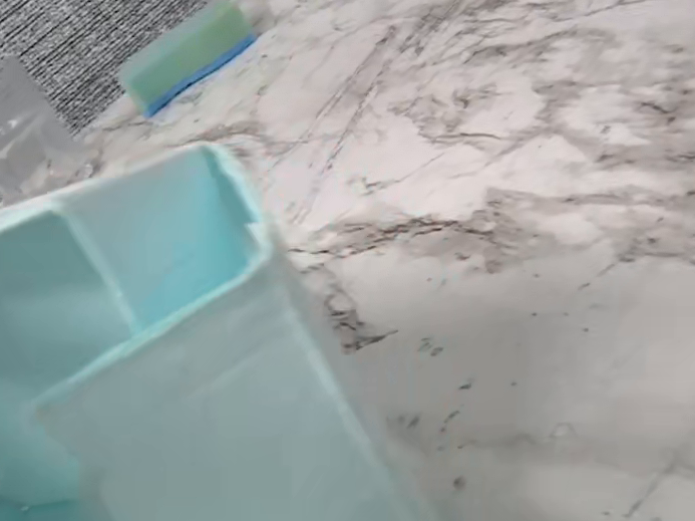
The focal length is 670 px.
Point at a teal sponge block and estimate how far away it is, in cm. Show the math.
Location: (196, 47)
Edge pixels: (129, 93), (243, 15)
Size in the image = sqrt((243 - 129)^2 + (93 - 15)^2) = 138 px
Physical size ≈ 11.0 cm
Distance from the camera = focal length * physical size / size in the image = 670 * 11.0 / 138 = 53.4 cm
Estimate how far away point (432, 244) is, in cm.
26.2
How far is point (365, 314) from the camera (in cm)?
25.3
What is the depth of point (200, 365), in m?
0.10
